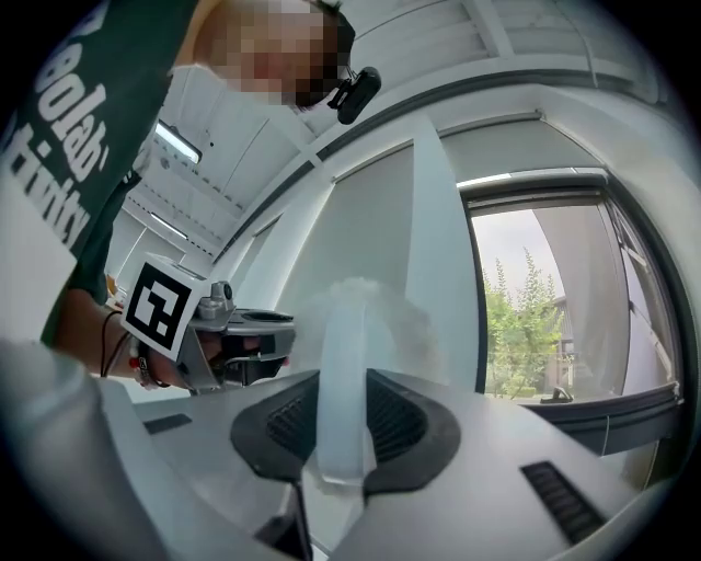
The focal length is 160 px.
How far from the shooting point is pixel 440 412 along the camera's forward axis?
50 mm

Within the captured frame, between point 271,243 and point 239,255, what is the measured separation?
5.623 feet

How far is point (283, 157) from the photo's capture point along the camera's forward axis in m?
1.462

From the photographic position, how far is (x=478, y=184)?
0.494 m

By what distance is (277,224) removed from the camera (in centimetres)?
108.8

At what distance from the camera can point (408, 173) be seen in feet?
2.459

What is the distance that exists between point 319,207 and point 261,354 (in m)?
1.255

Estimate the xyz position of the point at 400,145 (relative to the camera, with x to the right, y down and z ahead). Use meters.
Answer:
(0.345, -0.975, 0.917)

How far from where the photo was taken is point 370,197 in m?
0.834

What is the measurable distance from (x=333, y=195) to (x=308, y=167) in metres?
0.640

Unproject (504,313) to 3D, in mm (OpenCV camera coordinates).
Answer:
(434, 77, 367)

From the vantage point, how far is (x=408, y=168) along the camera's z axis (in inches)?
30.46

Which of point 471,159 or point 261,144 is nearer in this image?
point 471,159

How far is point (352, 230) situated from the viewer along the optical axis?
774mm

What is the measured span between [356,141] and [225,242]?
139.16 inches

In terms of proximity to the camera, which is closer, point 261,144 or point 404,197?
point 404,197

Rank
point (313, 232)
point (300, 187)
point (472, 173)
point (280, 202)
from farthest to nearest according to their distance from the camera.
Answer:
point (280, 202) > point (300, 187) > point (313, 232) > point (472, 173)
